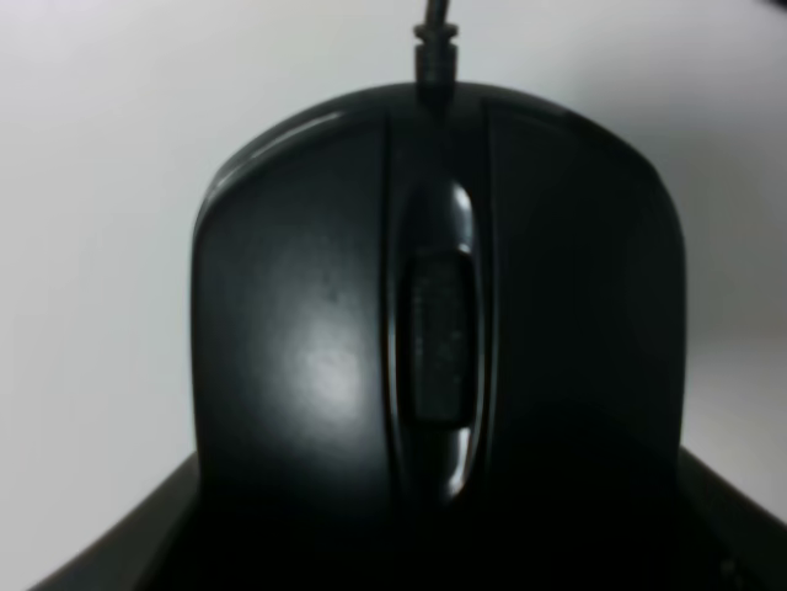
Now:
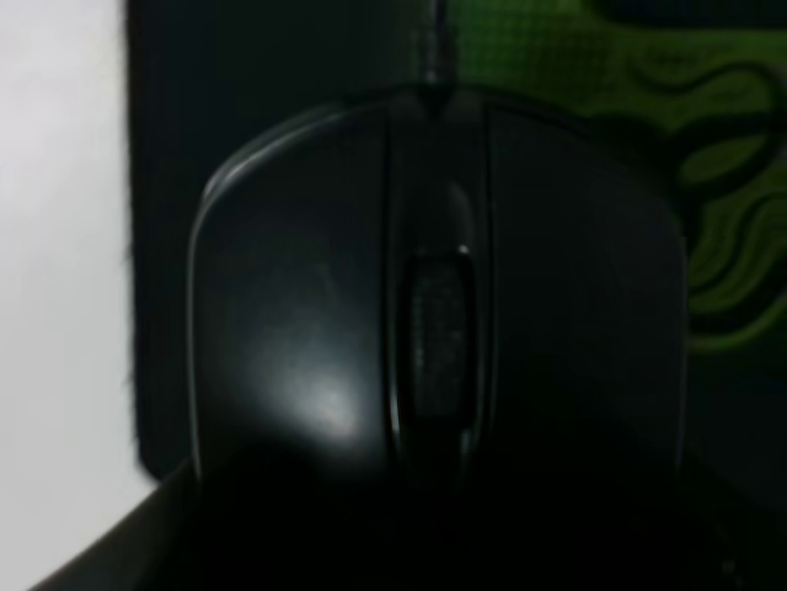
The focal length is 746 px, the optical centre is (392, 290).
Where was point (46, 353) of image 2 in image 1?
out of view
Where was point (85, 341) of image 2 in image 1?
out of view
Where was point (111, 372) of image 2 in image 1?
out of view
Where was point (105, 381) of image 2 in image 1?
out of view
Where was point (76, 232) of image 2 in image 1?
out of view
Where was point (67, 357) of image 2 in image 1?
out of view
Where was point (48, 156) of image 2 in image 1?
out of view
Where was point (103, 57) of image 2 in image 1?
out of view
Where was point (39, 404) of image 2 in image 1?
out of view
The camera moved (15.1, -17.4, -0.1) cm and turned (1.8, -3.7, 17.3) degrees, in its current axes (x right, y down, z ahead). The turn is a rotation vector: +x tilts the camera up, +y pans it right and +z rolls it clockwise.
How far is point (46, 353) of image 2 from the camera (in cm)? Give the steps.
In image 1: out of view, so can't triangulate
Estimated depth ≈ 17.9 cm
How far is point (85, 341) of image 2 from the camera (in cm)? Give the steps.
In image 1: out of view, so can't triangulate
Estimated depth ≈ 17.8 cm
